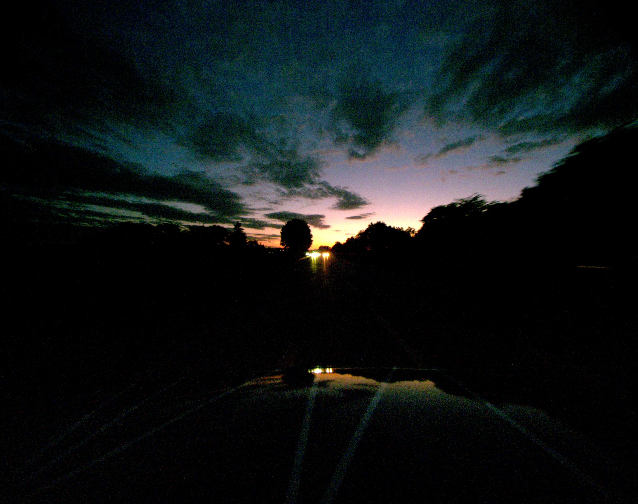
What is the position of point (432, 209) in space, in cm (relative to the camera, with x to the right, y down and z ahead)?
(2049, -833, 4100)

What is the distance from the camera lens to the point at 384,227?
73.3 metres

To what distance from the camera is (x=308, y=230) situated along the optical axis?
233ft

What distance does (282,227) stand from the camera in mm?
67698

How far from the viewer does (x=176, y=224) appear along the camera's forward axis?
6807cm

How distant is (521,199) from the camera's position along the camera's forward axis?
3850 cm

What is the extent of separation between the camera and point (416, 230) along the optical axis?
79.9 meters

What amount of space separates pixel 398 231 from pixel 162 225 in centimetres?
6637

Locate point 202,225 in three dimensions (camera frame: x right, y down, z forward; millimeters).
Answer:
(-35773, -8770, 68021)

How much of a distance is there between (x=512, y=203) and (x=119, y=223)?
91.8m

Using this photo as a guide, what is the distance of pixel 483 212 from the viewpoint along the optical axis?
31654 mm

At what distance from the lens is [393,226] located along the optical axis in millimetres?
63848

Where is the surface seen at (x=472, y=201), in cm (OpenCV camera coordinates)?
(1995, -692, 2933)

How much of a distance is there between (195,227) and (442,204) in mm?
66143

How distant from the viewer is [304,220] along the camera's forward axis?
232ft
